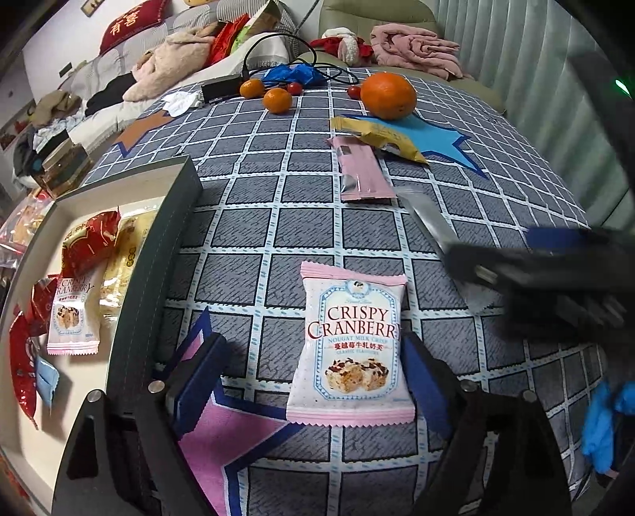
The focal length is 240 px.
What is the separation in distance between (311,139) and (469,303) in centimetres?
19.7

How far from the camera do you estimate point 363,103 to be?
9.39 inches

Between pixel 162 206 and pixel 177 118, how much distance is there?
11.00 inches

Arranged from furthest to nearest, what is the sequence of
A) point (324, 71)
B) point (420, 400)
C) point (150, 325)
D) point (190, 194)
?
point (324, 71) > point (190, 194) > point (150, 325) > point (420, 400)

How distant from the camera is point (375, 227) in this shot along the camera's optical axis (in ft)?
0.50

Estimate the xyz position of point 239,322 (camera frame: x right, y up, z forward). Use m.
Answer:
(-0.038, -0.027, 0.122)

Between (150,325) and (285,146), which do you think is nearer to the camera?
(150,325)

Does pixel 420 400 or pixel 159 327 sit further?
pixel 159 327

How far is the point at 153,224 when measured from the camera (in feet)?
0.37

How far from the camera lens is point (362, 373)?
3.77 inches

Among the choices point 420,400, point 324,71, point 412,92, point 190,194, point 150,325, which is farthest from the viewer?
point 324,71

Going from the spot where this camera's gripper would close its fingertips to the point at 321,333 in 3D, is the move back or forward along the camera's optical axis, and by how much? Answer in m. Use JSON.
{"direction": "back", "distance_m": 0.024}

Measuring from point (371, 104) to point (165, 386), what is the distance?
30.5cm

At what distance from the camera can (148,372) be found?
100 mm

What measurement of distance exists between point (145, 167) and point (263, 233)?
12.1cm

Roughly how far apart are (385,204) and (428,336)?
0.312 ft

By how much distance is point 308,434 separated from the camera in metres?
0.09

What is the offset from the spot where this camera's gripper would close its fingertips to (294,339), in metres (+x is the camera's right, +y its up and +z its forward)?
(-0.008, 0.001, -0.013)

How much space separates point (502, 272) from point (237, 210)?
0.16 m

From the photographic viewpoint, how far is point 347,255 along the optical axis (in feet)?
0.46

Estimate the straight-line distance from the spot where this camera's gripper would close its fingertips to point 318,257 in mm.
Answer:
44

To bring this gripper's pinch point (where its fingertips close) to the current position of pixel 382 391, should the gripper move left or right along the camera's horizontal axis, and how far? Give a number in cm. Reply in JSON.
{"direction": "right", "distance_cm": 3.1}

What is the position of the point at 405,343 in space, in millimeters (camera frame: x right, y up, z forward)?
(42, -33, 101)

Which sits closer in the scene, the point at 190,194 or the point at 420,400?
the point at 420,400

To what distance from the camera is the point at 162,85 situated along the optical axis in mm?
751

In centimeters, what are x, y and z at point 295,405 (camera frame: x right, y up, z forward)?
(-0.7, -5.8, 9.4)

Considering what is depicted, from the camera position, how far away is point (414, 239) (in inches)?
5.80
